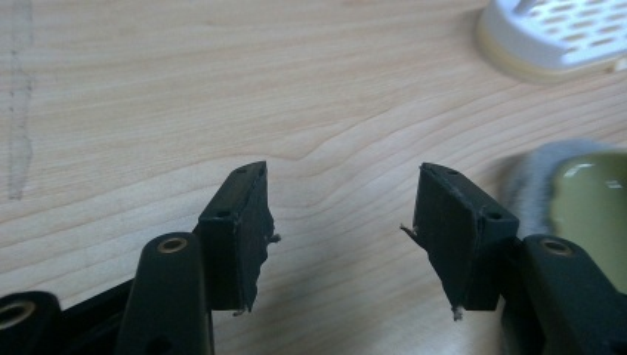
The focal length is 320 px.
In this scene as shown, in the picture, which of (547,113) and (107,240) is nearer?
(107,240)

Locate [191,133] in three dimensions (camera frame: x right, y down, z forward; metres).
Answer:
(-0.060, -0.022, 0.157)

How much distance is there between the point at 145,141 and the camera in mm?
153

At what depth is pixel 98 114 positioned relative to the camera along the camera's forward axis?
158 mm

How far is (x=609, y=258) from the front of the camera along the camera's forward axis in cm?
10.8

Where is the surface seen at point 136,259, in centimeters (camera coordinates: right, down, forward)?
(-6.9, 3.2, 12.5)

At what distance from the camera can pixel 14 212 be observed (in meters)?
0.130

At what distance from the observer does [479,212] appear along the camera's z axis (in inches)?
2.89

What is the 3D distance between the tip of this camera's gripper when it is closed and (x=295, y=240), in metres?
0.038

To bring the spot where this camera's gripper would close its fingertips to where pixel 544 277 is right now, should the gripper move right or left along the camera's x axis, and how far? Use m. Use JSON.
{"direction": "right", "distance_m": 0.033}

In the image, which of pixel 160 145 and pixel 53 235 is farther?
pixel 160 145

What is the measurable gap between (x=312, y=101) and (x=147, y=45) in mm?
103

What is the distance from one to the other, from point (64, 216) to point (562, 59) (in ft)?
0.860

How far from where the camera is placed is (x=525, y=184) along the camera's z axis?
0.448ft

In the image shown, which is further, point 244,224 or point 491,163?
point 491,163

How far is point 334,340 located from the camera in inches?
4.61

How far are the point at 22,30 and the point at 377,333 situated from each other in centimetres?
24.4

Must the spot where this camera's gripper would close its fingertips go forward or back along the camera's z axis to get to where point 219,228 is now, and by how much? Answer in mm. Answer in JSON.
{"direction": "back", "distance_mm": 40}

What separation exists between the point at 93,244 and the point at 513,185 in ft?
0.598

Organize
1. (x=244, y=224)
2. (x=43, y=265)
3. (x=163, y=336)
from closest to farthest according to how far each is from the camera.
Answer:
(x=163, y=336) → (x=244, y=224) → (x=43, y=265)

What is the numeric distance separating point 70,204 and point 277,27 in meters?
0.149

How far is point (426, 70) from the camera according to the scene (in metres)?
0.193

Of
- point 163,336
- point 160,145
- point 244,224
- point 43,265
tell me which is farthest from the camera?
point 160,145

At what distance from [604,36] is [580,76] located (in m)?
0.032

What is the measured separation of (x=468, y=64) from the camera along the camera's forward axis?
198mm

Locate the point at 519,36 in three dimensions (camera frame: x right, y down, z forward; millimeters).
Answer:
(116, -79, 178)

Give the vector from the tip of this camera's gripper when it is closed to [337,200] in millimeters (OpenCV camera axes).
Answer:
(1, 8, 34)
